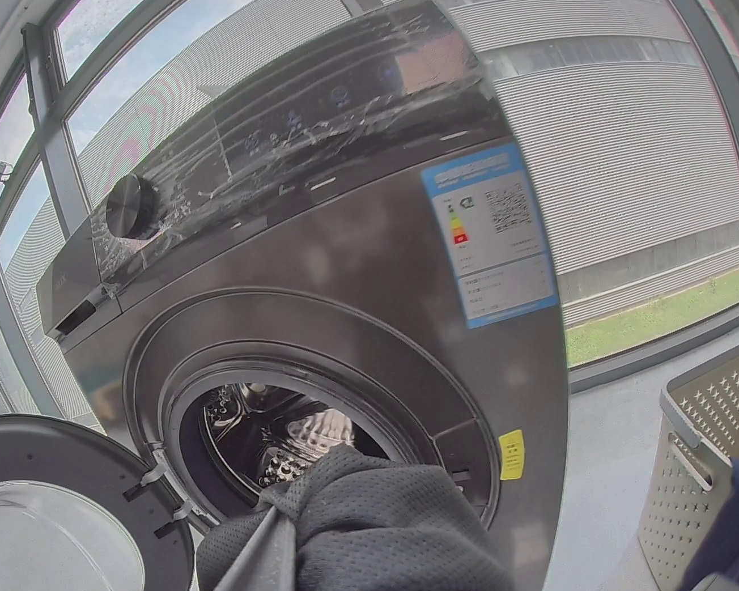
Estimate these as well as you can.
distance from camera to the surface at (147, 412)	281 mm
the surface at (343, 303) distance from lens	215 mm
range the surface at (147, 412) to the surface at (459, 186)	407 mm
